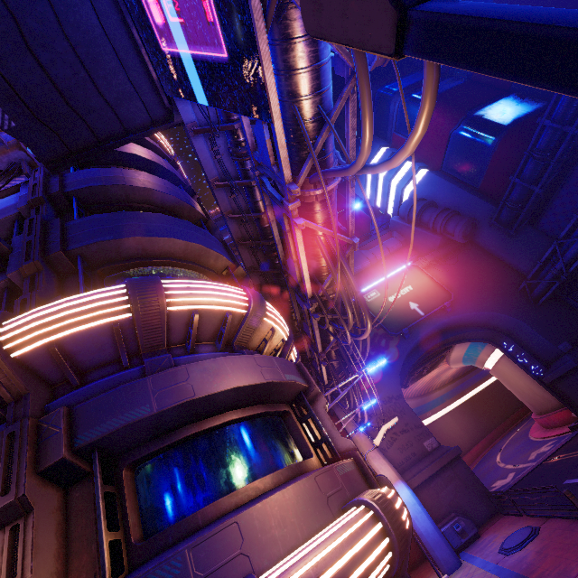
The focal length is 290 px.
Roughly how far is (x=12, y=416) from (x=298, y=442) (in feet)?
15.6

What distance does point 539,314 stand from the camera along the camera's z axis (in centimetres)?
2606

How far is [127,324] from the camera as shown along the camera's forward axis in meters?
5.04

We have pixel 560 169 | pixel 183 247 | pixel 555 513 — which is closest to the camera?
pixel 183 247

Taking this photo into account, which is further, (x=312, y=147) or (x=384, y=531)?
(x=312, y=147)

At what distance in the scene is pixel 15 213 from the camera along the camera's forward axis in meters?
8.25

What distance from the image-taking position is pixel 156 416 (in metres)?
4.36

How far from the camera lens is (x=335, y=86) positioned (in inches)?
2426

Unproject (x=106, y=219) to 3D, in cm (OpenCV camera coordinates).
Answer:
(-483, -185, 762)

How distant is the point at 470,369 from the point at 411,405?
77.9 feet

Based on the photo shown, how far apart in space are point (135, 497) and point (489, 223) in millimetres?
36918

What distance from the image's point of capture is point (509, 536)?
14.0 meters

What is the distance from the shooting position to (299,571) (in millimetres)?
2969

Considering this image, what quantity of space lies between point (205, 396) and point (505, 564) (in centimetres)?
1634

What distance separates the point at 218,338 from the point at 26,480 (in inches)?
134

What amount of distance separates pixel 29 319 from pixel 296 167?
6403 millimetres

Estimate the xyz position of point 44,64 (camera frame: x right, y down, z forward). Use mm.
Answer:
(-6165, -5663, 7293)

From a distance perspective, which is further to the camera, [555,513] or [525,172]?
[525,172]

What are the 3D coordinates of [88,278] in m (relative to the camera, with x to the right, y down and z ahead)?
(-4.69, -0.24, 6.74)

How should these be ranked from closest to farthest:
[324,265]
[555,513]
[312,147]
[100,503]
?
1. [100,503]
2. [312,147]
3. [324,265]
4. [555,513]

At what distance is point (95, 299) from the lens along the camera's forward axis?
485 centimetres

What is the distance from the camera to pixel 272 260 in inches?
552

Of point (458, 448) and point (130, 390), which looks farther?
point (458, 448)
